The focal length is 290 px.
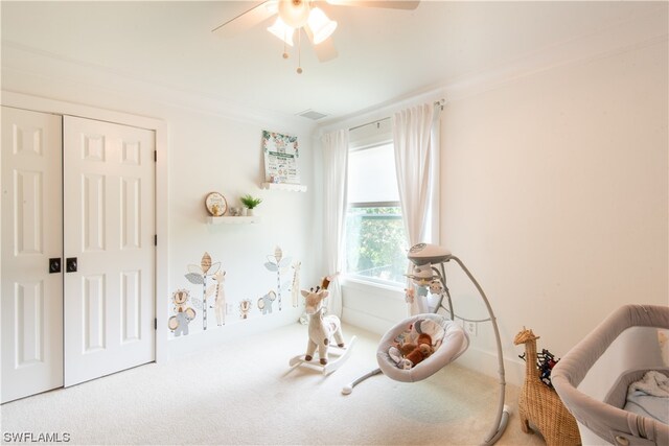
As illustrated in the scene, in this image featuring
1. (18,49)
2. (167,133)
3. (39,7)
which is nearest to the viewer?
(39,7)

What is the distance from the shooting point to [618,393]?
1429 mm

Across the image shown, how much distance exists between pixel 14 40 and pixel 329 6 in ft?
6.86

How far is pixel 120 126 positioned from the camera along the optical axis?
246cm

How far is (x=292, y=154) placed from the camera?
3582mm

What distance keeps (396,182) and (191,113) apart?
2146mm

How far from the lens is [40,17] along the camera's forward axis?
1710 mm

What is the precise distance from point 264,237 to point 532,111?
2.75 m

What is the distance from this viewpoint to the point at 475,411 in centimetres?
196

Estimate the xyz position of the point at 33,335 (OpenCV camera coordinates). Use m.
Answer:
(-2.18, 0.82, 2.14)

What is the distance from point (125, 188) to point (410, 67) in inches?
99.7

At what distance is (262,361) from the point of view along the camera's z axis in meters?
2.66

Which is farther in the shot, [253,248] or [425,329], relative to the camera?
[253,248]

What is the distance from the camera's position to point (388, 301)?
319 centimetres

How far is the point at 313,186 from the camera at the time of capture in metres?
3.84

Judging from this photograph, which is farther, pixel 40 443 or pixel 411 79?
pixel 411 79

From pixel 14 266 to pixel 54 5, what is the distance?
1.72m

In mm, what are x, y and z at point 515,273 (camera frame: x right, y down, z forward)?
(1410, 390, 2287)

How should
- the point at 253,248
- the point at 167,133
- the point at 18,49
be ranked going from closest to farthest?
the point at 18,49
the point at 167,133
the point at 253,248

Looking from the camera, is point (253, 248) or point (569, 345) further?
point (253, 248)

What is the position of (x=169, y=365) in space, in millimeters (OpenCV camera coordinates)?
(-1456, 1257, 2602)

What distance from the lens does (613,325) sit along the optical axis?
4.69 ft

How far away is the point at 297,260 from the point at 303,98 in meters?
1.88
